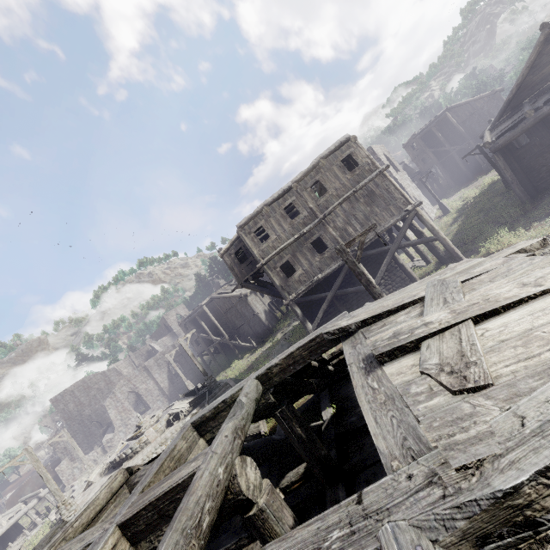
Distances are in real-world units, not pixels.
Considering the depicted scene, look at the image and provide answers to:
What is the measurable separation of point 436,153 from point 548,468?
174ft

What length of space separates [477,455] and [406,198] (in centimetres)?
1713

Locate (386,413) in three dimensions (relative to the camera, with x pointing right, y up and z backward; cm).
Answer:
(88, -109, -216)

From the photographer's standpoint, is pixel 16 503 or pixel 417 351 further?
pixel 16 503

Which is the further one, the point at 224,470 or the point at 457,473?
the point at 224,470

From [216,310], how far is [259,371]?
1385 inches

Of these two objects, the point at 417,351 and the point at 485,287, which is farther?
the point at 485,287

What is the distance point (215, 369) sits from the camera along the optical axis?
43750 millimetres

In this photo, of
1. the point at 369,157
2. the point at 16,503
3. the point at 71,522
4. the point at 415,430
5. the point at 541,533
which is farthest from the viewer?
the point at 16,503

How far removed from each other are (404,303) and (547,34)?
834 inches

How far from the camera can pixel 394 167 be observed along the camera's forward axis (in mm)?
34750

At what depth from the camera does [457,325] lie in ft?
9.00

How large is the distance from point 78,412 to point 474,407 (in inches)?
2663

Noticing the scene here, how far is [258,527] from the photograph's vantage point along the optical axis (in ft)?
11.9

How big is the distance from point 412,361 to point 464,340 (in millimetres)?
488

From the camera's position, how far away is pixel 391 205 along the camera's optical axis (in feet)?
53.5

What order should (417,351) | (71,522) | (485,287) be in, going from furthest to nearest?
(71,522), (485,287), (417,351)

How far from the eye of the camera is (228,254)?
1997 centimetres

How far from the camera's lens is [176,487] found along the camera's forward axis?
12.7 feet

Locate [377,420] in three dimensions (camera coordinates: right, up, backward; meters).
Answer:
(0.81, -1.14, -2.16)

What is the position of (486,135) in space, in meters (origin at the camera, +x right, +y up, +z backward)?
(13.69, 9.02, -17.77)

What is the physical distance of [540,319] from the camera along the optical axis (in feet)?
7.50

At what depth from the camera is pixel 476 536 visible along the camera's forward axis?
1.20 metres
